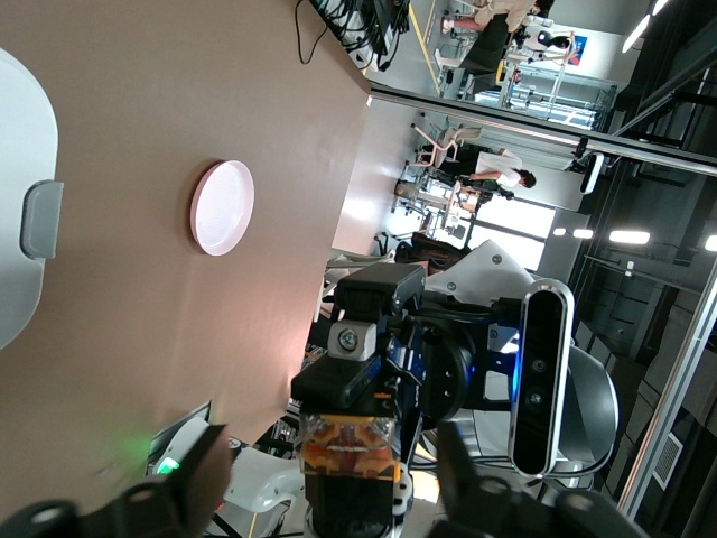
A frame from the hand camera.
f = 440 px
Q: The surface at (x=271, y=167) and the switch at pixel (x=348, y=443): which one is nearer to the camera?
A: The switch at pixel (x=348, y=443).
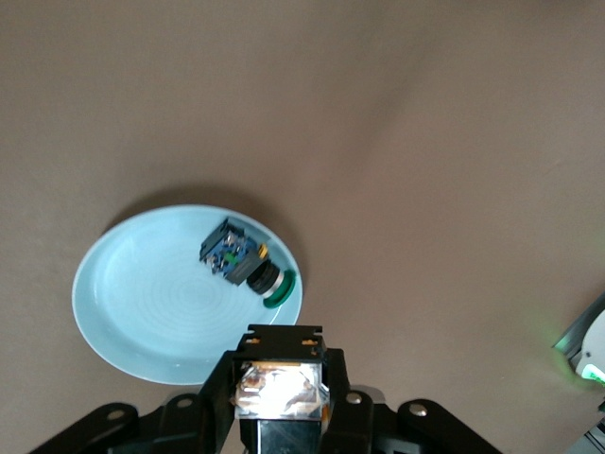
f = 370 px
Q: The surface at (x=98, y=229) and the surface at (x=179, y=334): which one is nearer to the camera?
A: The surface at (x=98, y=229).
